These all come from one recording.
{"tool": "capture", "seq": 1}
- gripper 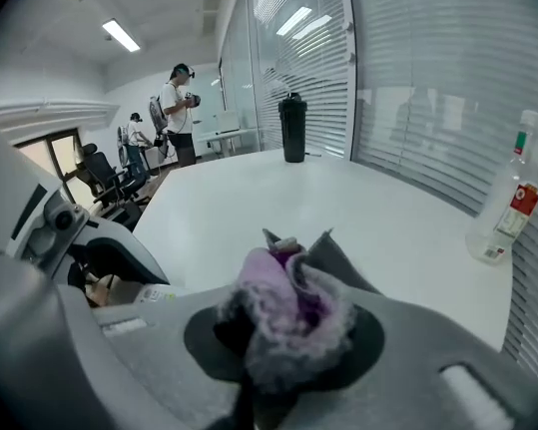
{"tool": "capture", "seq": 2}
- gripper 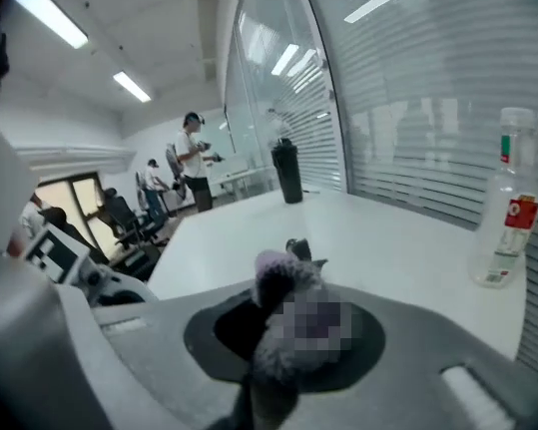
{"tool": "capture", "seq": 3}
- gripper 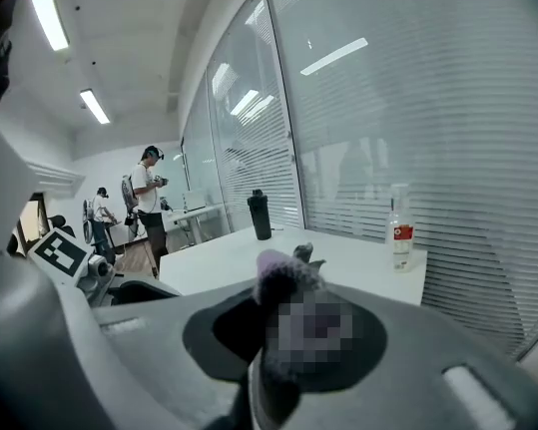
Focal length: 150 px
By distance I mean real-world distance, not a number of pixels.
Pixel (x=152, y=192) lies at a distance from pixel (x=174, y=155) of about 232.0 cm.
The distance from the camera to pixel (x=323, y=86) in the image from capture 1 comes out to 41.8 cm.
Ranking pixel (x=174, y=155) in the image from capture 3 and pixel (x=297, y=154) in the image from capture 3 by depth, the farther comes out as pixel (x=174, y=155) in the image from capture 3.
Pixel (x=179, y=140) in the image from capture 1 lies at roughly 152.8 cm from the camera.
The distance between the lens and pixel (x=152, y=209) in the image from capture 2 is 249.8 cm.
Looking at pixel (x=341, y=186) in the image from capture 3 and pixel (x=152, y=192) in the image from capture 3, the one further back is pixel (x=152, y=192) in the image from capture 3.
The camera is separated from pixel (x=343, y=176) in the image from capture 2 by 45.3 cm.
